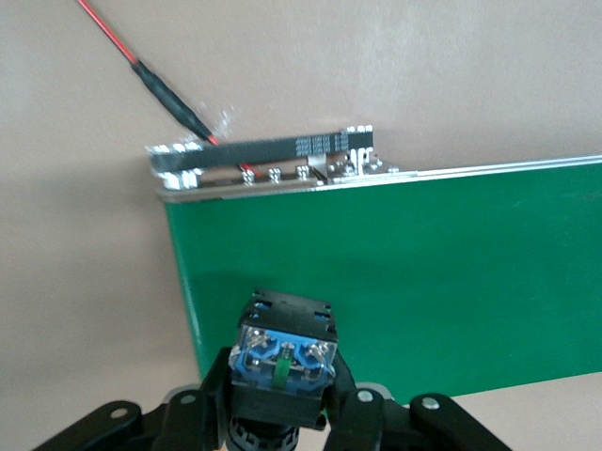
The spot at pixel 186,142 has a depth from the camera of 23.7cm.
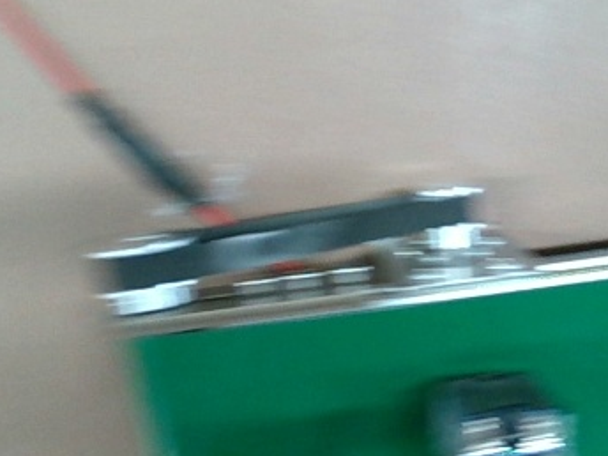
The spot at pixel 455,159 has a depth from the camera of 26.6cm.
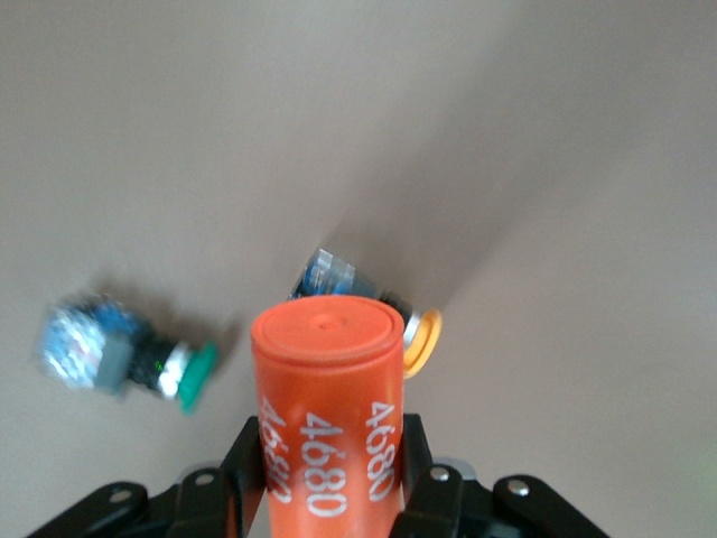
The spot at pixel 11,269 has a depth from the camera of 22.4cm.
